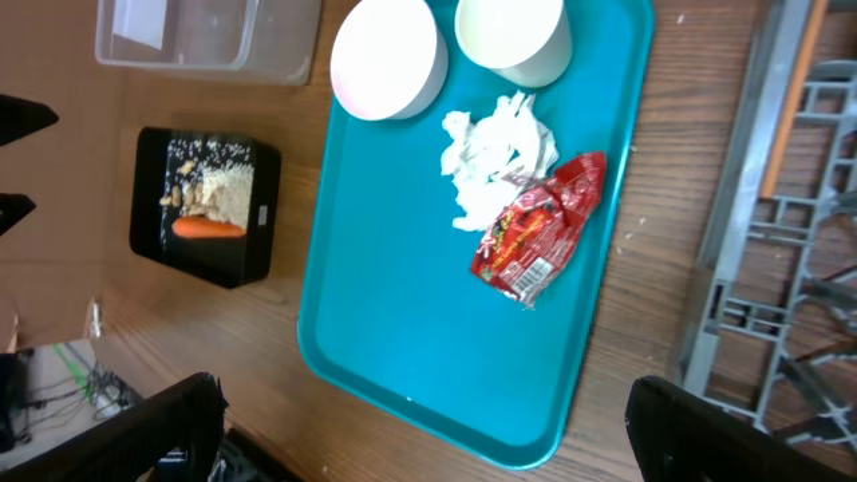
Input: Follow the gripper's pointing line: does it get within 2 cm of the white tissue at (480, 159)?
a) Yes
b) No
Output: b
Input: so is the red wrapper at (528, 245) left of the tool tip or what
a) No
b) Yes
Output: a
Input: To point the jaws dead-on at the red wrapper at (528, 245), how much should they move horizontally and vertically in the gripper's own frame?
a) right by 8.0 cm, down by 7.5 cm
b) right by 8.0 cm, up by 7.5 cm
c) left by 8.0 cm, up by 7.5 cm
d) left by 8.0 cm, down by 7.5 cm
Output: a
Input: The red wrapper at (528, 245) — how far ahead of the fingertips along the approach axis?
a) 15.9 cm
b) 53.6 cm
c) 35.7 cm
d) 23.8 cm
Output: d
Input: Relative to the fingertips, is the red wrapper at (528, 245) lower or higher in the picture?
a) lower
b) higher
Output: b
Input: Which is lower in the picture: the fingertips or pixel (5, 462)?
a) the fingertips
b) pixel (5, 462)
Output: b
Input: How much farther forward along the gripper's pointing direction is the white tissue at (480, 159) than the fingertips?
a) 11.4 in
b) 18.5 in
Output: a
